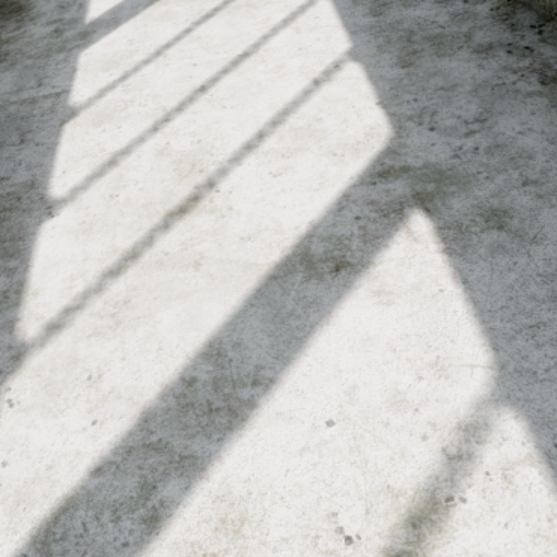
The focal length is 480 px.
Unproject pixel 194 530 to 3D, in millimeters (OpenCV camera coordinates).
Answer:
(-236, 669, 1391)

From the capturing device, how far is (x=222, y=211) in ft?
6.49

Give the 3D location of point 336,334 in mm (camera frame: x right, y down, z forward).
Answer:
(179, 174, 1654)

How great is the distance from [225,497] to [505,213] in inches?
53.4

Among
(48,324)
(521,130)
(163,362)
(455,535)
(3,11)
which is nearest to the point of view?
(455,535)

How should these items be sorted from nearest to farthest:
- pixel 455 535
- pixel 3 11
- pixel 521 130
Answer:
pixel 455 535 → pixel 521 130 → pixel 3 11

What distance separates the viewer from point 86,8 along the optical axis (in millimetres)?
3129

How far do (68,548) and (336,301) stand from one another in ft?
3.53

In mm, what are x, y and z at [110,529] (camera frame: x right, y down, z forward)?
(-476, 688, 1403)

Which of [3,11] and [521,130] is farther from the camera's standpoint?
[3,11]

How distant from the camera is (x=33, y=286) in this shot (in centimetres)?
186

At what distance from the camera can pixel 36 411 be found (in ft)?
5.22

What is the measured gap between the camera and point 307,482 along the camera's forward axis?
144 centimetres

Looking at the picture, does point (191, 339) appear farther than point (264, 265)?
No

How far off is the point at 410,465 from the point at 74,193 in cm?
171

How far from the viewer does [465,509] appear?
54.4 inches

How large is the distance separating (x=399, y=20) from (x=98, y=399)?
2437mm

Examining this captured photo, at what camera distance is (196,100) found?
2.40m

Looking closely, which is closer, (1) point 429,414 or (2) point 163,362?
(1) point 429,414

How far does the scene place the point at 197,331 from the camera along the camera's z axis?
5.57ft

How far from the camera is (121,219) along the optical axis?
2008mm

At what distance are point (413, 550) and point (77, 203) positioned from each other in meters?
1.75

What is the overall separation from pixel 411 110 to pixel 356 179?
49 centimetres
